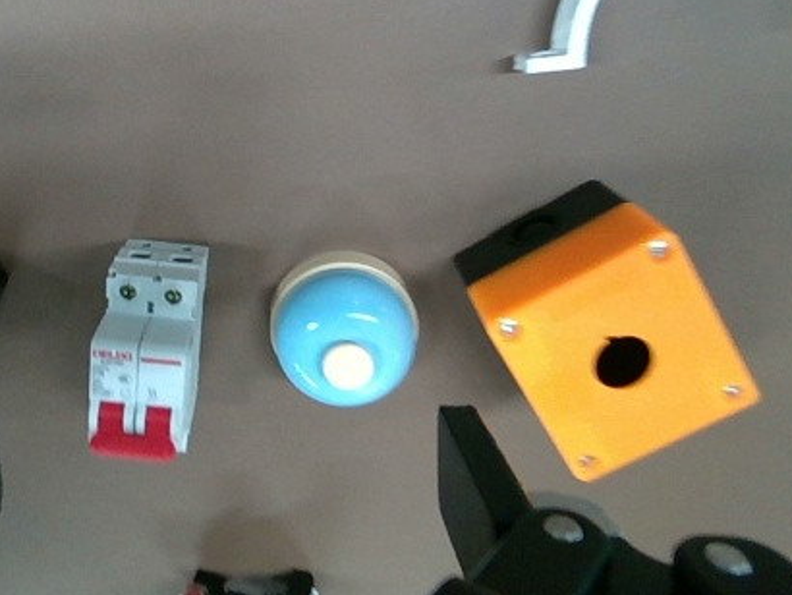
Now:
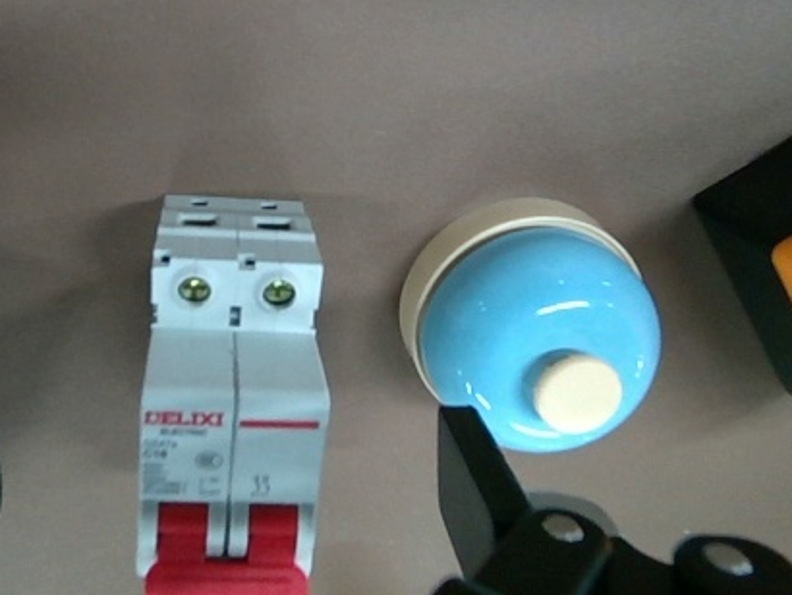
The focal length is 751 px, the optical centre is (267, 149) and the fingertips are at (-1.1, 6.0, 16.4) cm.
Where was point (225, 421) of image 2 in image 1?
[133, 357]
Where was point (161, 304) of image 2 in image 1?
[110, 298]
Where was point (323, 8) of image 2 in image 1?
[234, 122]
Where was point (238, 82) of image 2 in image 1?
[172, 174]
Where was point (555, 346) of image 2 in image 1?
[340, 338]
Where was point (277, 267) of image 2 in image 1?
[173, 281]
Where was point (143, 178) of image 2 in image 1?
[116, 228]
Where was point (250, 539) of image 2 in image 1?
[145, 424]
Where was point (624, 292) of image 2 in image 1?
[387, 309]
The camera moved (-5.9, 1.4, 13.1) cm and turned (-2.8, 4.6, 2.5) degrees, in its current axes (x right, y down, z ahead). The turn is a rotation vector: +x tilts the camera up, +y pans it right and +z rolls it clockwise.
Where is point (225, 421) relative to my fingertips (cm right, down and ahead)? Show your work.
In image 1: (133, 357)
Lens distortion: small
With the camera's turn undone = (133, 357) rotated by (2.8, -4.6, -2.5) degrees = (80, 328)
Parallax in x = 80 - 225 = -145 px
Pixels from centre = 80 - 267 = -187 px
Depth = (focal length × move right - pixels from centre × move ahead) / parallax = (751 × (-5.9) - (-187) × 13.1) / (-145) = (-4430.9 - (-2449.7)) / (-145) = -1981.2 / (-145) = 13.7 cm
Right of the camera = (x - centre x) × depth / focal length = (225 - 267) × 13.7 / 751 = -0.8 cm
Down from the camera = (y - centre y) × depth / focal length = (421 - 149) × 13.7 / 751 = 5.0 cm
From the fingertips = (right, down, depth) - fingertips = (-0.8, 5.0, 13.7) - (-1.1, 6.0, 16.4) = (0.3, -1.0, -2.7) cm
Would the fingertips close on that exact spot? maybe
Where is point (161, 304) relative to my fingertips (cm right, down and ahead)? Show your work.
In image 1: (110, 298)
Lens distortion: small
With the camera's turn undone = (110, 298) rotated by (2.8, -4.6, -2.5) degrees = (54, 271)
Parallax in x = 54 - 161 = -107 px
Pixels from centre = 54 - 267 = -213 px
Depth = (focal length × move right - pixels from centre × move ahead) / parallax = (751 × (-5.9) - (-213) × 13.1) / (-107) = (-4430.9 - (-2790.3)) / (-107) = -1640.6 / (-107) = 15.3 cm
Right of the camera = (x - centre x) × depth / focal length = (161 - 267) × 15.3 / 751 = -2.2 cm
Down from the camera = (y - centre y) × depth / focal length = (304 - 149) × 15.3 / 751 = 3.2 cm
From the fingertips = (right, down, depth) - fingertips = (-2.2, 3.2, 15.3) - (-1.1, 6.0, 16.4) = (-1.1, -2.8, -1.1) cm
Would the fingertips close on that exact spot? no
